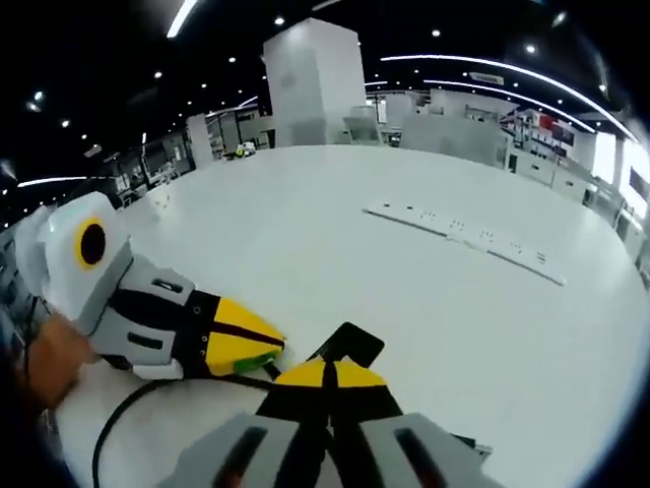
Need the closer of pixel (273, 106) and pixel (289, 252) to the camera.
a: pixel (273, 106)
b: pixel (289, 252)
b
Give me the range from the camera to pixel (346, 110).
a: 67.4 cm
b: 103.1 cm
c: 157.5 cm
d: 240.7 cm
d
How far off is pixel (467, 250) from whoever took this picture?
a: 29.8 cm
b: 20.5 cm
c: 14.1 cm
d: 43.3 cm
b
